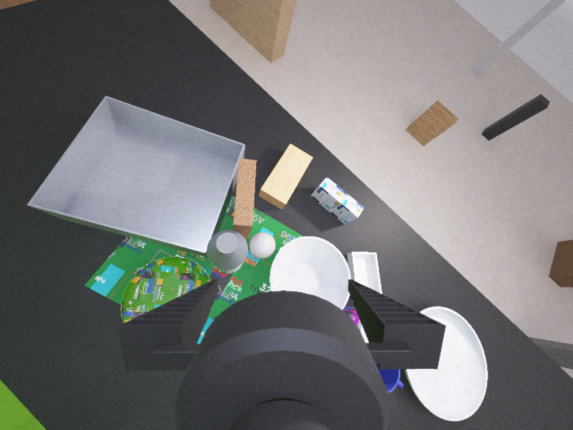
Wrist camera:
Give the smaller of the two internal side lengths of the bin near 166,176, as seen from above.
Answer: 23.9 cm.
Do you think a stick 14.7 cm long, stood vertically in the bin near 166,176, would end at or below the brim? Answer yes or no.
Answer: No.
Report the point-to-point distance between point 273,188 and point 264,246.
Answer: 14.2 cm.
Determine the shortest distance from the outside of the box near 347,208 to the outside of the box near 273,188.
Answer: 4.6 cm.
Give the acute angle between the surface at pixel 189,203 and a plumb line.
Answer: 90°.
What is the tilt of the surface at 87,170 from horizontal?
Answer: 89°.
